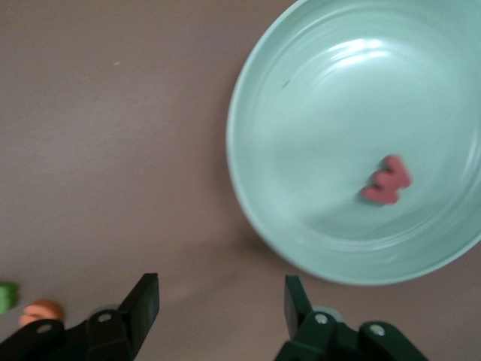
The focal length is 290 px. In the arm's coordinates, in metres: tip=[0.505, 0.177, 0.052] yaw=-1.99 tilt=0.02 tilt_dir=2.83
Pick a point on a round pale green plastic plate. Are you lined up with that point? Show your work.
Round pale green plastic plate: pixel (349, 83)
Where the gripper would land: (227, 250)
Offset right in the image ≈ 0.086 m
Offset up in the image ≈ 0.121 m
Image right, in the arm's axes = (cos(yaw), sin(yaw)) = (cos(-1.99), sin(-1.99)) = (-0.407, -0.913)
Image up, in the arm's axes = (-sin(yaw), cos(yaw)) = (0.913, -0.407)
Move = offset right * image right + offset up * image up = 0.086 * (-0.407, -0.913) + 0.121 * (0.913, -0.407) = (0.075, -0.128) m
Target = tip + move = (0.505, 0.177) + (0.075, -0.128) = (0.580, 0.049) m
Length of the move = sqrt(0.075^2 + (-0.128)^2) = 0.148 m
Lined up (within 0.02 m)? 0.148 >= 0.02, so no
